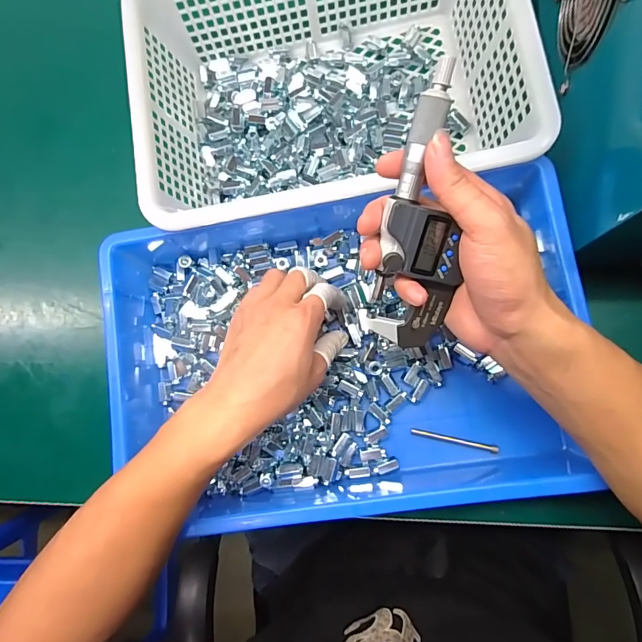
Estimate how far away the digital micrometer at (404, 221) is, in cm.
24.1
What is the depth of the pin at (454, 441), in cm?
34.1
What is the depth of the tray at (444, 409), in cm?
33.6
